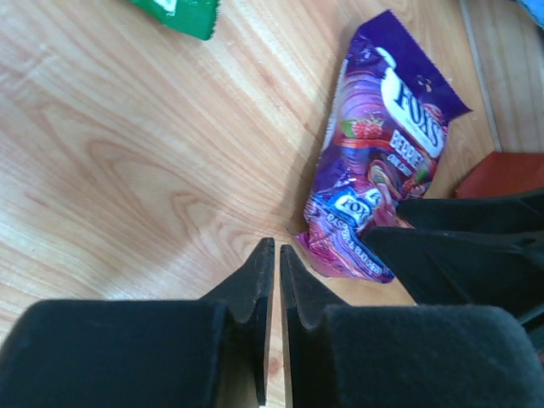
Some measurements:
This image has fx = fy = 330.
<question>Cropping in from just one edge, from which edge, top or bottom, would the green packet at pixel (x=193, y=17) survive longer than the purple packet at pixel (x=395, y=105)?</question>
<answer>bottom</answer>
<question>Would lifting the purple packet at pixel (x=395, y=105) straight up in the picture leave it on the left side of the image?</question>
<answer>no</answer>
<question>If the green packet at pixel (x=193, y=17) is struck on the side facing toward the purple packet at pixel (x=395, y=105), which way does it get knocked from the camera's view, right or left?</question>
<answer>left</answer>
<question>If they were exactly equal in size, which would fill more of the frame: the purple packet at pixel (x=395, y=105) or the green packet at pixel (x=193, y=17)?</question>
<answer>the green packet</answer>
<question>Sorting objects by depth in ascending order, with depth measured from the camera, which comes last, the purple packet at pixel (x=395, y=105) or the green packet at pixel (x=193, y=17)?</question>
<answer>the purple packet</answer>
